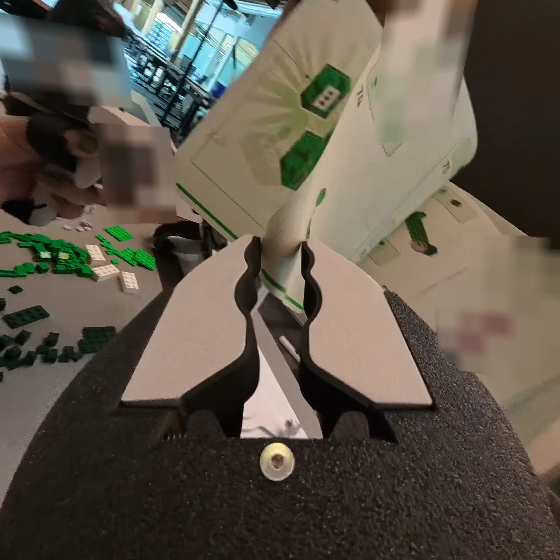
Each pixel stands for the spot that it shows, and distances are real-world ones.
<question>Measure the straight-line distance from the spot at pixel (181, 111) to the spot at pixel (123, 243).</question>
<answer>534.1 cm</answer>
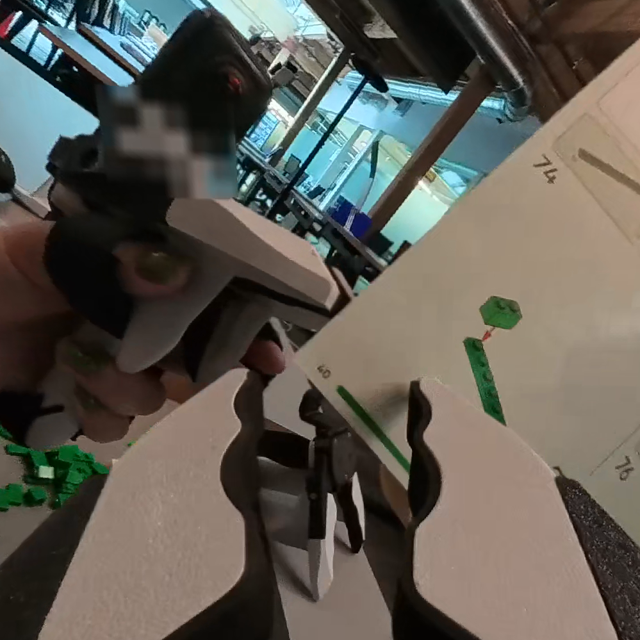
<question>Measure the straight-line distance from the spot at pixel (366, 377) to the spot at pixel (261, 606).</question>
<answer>8.9 cm</answer>
